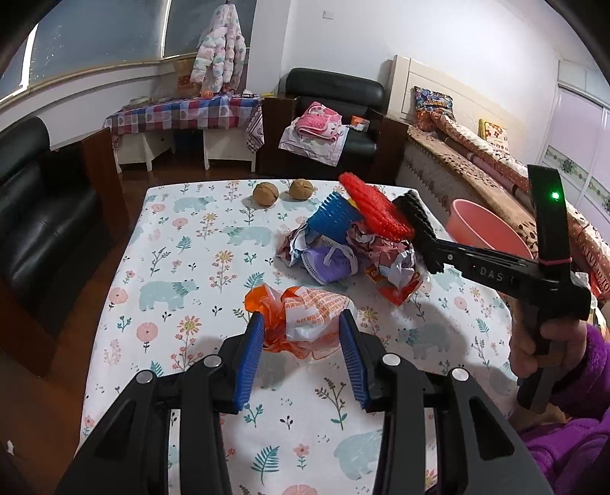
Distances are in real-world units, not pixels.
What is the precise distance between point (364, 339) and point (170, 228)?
0.291 m

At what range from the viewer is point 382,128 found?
1227mm

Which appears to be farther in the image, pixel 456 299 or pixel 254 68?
pixel 254 68

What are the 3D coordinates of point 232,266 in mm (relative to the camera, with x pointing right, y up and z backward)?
(-78, -8, -251)

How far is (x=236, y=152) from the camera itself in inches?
57.10

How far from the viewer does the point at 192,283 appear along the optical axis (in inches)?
8.84

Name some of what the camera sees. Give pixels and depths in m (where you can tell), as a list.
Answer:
- purple sleeve (588, 379)
- floral tablecloth (183, 266): 0.239 m
- crumpled orange-and-white plastic bag (305, 308): 0.113 m

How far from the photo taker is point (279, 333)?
11.4 cm

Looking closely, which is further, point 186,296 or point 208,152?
point 208,152

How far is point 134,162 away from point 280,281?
77.47 inches

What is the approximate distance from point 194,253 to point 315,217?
0.147 meters

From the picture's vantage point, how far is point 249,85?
1.549 metres

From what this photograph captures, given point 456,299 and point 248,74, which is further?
point 248,74

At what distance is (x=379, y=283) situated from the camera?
23.3 cm

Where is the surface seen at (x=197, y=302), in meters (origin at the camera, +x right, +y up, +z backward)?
(-0.103, -0.043, -0.210)

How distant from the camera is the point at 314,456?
0.401 feet

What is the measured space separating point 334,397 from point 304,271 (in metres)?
0.139

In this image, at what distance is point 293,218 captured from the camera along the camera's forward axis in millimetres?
331
